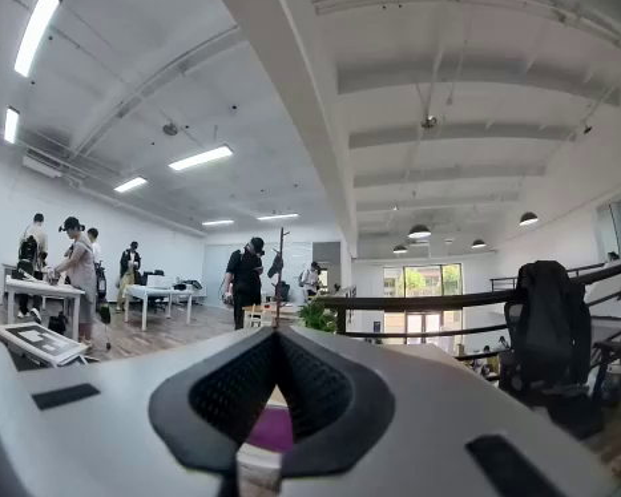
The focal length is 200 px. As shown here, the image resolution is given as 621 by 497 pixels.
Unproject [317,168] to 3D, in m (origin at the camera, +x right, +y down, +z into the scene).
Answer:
(0.073, -0.723, 1.737)

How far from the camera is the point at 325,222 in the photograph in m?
6.30

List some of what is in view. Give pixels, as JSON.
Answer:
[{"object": "eggplant", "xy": [273, 431]}]

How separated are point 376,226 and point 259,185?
430.3 cm

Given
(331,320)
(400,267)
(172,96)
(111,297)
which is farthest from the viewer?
(400,267)

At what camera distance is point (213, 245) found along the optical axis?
646.3cm

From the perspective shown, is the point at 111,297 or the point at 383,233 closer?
the point at 111,297

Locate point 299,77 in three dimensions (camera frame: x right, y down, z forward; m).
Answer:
(-0.024, -0.874, 0.829)

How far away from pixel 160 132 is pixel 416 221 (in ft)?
25.17

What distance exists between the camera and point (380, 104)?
2597 mm

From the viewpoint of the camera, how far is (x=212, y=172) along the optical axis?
4226 millimetres

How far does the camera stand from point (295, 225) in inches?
252.65

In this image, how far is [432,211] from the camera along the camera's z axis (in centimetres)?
605.5

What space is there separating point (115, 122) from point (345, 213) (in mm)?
4034

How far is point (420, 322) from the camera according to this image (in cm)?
748.0

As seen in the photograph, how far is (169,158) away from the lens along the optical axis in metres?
3.50

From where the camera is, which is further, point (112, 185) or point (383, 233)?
point (383, 233)

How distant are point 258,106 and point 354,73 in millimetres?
1451
